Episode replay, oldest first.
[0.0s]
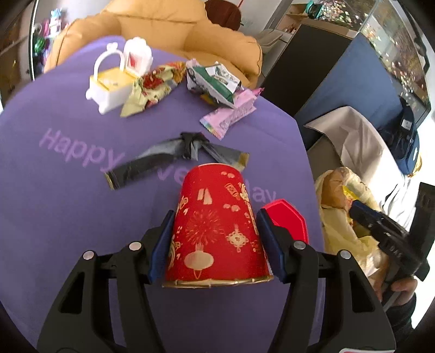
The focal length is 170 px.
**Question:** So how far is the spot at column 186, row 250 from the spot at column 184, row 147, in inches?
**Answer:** ~4.2 inches

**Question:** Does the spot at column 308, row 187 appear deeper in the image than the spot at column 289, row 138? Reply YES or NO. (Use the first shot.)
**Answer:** NO

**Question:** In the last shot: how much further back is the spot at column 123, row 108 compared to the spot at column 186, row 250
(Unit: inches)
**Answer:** ~3.0 inches

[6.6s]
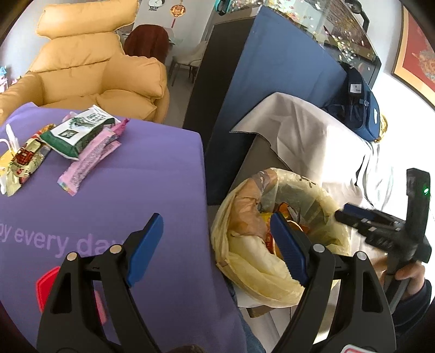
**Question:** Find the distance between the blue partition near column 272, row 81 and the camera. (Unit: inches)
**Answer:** ~19.2 inches

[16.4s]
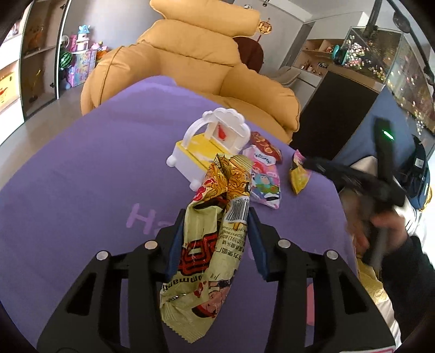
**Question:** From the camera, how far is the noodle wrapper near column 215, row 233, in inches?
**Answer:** ~4.0 inches

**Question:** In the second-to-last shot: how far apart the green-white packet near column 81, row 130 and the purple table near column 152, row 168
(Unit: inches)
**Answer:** ~5.3 inches

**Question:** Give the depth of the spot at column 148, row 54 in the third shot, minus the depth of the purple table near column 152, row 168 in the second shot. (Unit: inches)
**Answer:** 5.7 inches

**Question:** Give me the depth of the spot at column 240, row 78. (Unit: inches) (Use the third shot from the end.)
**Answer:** ~19.1 inches

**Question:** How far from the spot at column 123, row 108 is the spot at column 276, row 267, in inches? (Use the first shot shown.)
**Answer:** ~7.8 inches

